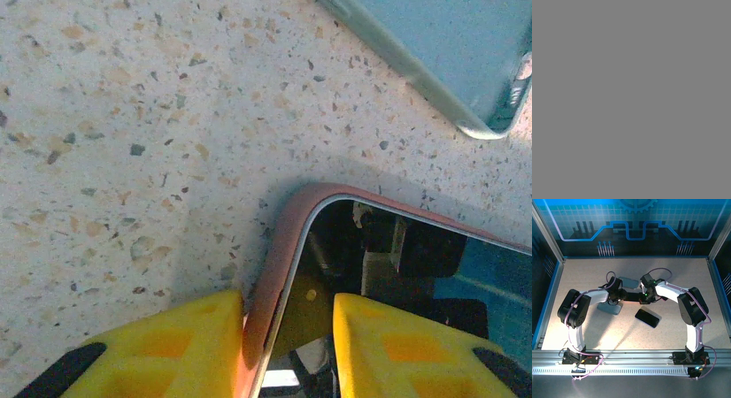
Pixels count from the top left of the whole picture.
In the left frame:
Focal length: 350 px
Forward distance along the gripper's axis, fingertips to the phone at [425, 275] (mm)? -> 25 mm
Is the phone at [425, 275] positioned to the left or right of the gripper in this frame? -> right
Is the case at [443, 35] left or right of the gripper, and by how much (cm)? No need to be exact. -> right 5 cm
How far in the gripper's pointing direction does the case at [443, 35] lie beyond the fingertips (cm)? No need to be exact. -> 6 cm
